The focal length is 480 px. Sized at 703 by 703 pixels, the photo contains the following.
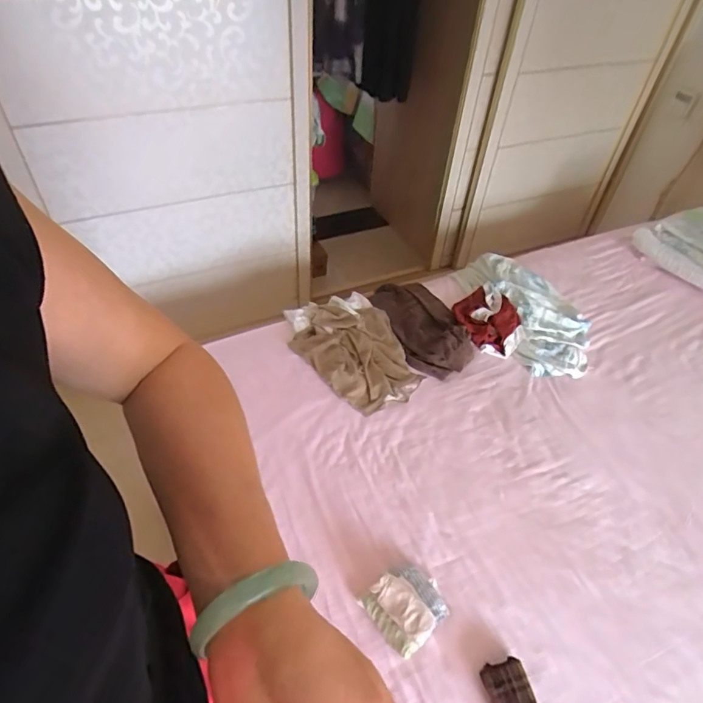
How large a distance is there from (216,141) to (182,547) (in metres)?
1.221

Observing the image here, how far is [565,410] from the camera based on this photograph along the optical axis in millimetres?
1137

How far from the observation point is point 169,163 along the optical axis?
4.042 ft

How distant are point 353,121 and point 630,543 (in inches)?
82.22

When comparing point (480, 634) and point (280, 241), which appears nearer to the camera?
point (480, 634)

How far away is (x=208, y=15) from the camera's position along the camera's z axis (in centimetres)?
109.0

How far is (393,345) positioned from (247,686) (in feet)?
3.459

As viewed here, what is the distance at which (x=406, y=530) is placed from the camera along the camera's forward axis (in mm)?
917

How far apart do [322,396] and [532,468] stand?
49.0cm

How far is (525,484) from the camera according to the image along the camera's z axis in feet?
3.296

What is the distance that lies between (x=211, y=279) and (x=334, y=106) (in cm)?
132.1

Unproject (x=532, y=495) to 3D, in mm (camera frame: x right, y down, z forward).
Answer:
(372, 296, 990)

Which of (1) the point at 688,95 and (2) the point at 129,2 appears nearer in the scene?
(2) the point at 129,2

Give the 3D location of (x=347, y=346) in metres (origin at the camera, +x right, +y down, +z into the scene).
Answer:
(-0.010, -0.013, 1.217)

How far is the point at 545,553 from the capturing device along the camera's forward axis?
35.22 inches

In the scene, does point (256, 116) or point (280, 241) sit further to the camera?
point (280, 241)

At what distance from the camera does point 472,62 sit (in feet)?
4.677

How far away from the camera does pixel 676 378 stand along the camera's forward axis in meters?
1.219

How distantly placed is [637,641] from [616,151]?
199.2 cm

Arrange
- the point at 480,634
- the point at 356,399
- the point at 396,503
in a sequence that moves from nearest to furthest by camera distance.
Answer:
1. the point at 480,634
2. the point at 396,503
3. the point at 356,399

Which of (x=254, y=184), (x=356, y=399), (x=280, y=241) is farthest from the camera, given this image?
(x=280, y=241)

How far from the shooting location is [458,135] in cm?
165.9

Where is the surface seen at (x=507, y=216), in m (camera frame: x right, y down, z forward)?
(0.682, -0.591, 2.104)
